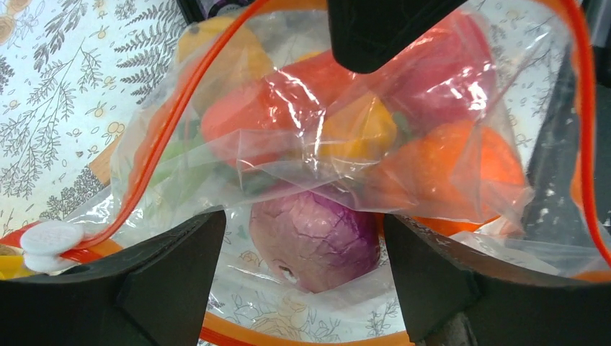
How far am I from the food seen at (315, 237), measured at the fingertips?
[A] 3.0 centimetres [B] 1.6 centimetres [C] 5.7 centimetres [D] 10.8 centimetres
[B]

